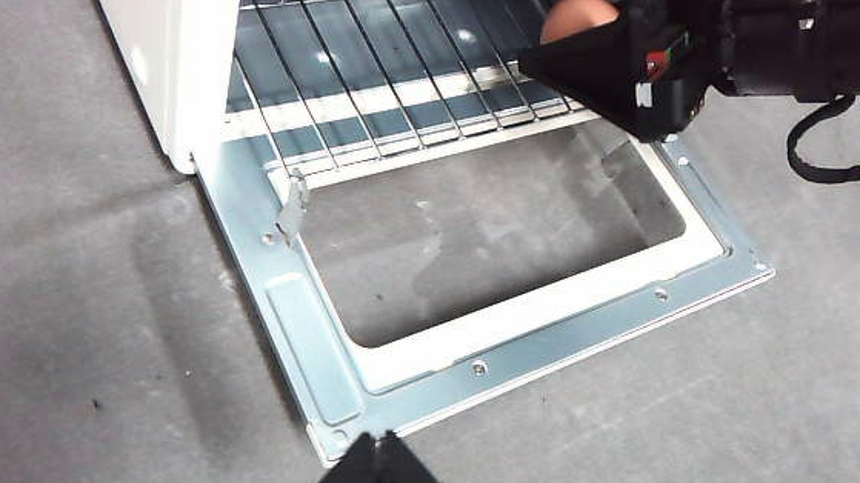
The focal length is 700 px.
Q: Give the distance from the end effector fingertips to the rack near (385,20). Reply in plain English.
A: 38.1 centimeters.
